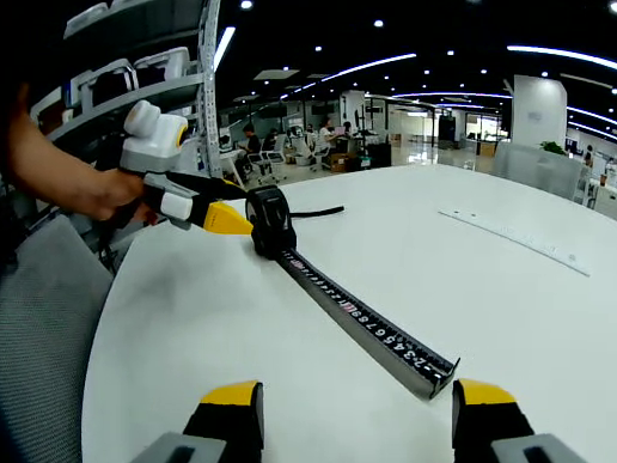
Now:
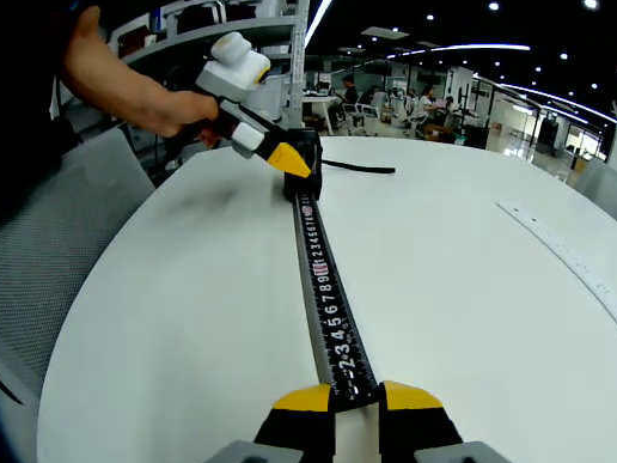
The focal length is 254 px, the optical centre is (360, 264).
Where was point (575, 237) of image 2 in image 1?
[511, 216]
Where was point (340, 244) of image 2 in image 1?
[344, 284]
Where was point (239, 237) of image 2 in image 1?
[242, 305]
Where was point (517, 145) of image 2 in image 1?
[419, 149]
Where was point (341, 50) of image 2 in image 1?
[236, 101]
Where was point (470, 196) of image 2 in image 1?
[415, 212]
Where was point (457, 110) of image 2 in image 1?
[357, 133]
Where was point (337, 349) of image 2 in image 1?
[406, 356]
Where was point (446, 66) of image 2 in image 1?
[338, 93]
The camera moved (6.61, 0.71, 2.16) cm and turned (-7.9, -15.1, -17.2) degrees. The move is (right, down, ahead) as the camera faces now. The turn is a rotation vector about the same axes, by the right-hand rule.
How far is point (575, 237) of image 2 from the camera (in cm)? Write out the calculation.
Same point in image 1: (511, 216)
Lens distortion: too large to triangulate
Depth ≈ 31.8 cm
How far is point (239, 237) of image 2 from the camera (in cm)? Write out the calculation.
Same point in image 1: (242, 305)
Lens distortion: too large to triangulate
Depth ≈ 23.4 cm
